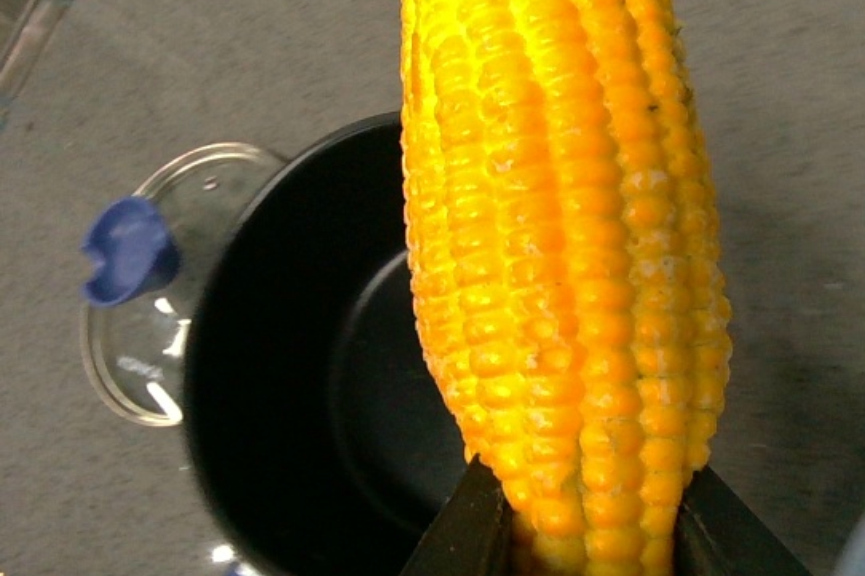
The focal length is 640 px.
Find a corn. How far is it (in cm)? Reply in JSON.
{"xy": [557, 244], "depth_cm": 8.0}
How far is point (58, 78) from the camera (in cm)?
50.2
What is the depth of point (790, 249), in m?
0.256
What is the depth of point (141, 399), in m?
0.365
